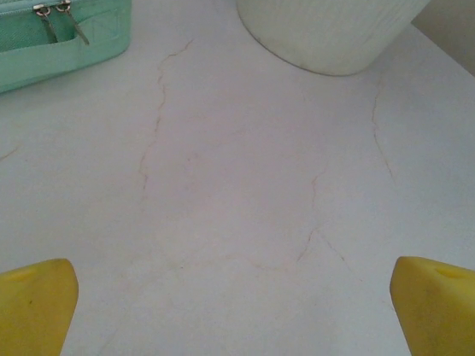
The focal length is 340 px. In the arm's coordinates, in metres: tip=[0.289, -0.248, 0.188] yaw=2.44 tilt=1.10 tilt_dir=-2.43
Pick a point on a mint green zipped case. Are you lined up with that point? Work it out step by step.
Mint green zipped case: at (22, 23)
Where the gripper would land if it went straight down: (163, 345)
Offset right in the image ≈ -0.137 m
Offset up in the image ≈ 0.201 m
Image right, in the arm's axes = (cos(yaw), sin(yaw)) = (cos(2.44), sin(2.44)) = (-0.764, 0.645)
Image up, in the arm's axes = (-sin(yaw), cos(yaw)) = (-0.645, -0.764)
Move = offset right · image right + offset up · image up = -0.137 · (-0.764, 0.645) + 0.201 · (-0.645, -0.764) = (-0.025, -0.242) m
Target = tip + move = (0.289, -0.248) + (-0.025, -0.242) = (0.264, -0.490) m
Distance to move = √((-0.025)² + (-0.242)²) = 0.243 m
Lined up (within 0.02 m)? 0.243 ≥ 0.02, so no
